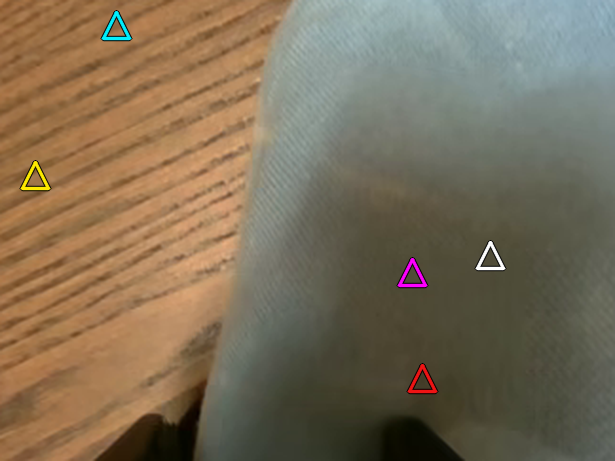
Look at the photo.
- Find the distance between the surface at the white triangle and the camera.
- Around 99 mm.
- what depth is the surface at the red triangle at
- Depth: 99 mm.
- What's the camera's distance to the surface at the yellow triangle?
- Depth: 121 mm.
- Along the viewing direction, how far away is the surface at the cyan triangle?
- I'd say 121 mm.
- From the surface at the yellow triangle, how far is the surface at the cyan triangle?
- It's about 34 mm.
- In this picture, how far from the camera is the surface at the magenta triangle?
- I'd say 100 mm.
